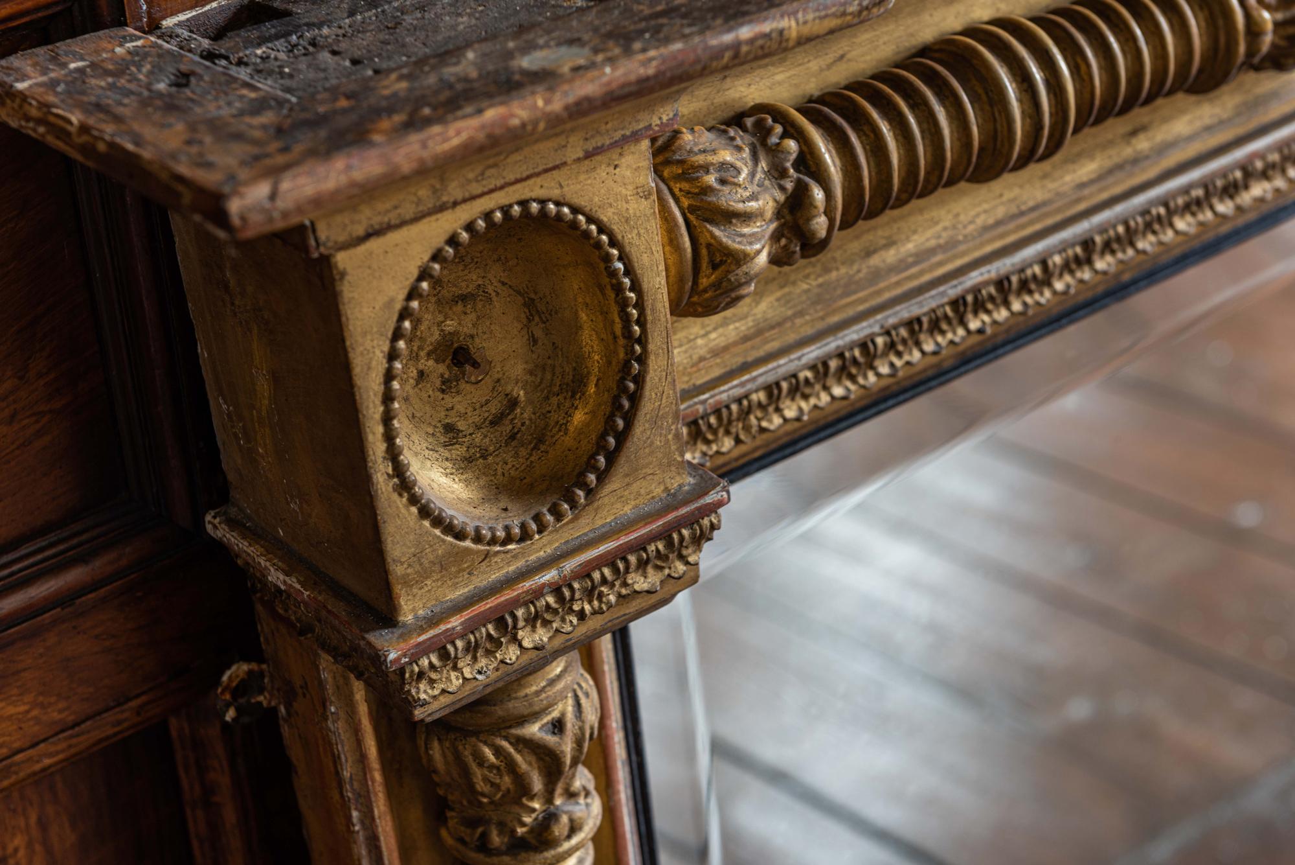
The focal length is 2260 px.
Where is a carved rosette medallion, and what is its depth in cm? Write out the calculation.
Location: (511, 374)
Edge pixels: (465, 540), (558, 203)
Span in pixels = sqrt((558 - 465)^2 + (540 - 203)^2) = 350 px
True span: about 8.6 cm
Depth = focal length * true span / span in pixels = 2260 * 8.6 / 350 = 55.5 cm
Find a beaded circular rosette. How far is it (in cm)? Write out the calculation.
Location: (615, 405)
Edge pixels: (470, 543), (566, 206)
Span in pixels = sqrt((566 - 470)^2 + (543 - 206)^2) = 350 px
True span: about 8.5 cm
Depth = focal length * true span / span in pixels = 2260 * 8.5 / 350 = 54.9 cm
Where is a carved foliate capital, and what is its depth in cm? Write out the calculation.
Location: (733, 208)
Edge pixels: (704, 315), (759, 115)
Span in pixels = sqrt((759 - 704)^2 + (315 - 115)^2) = 207 px
True span: about 5.5 cm
Depth = focal length * true span / span in pixels = 2260 * 5.5 / 207 = 60.0 cm
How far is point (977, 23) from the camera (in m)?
0.70
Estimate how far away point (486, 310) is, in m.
0.55
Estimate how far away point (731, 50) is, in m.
0.51
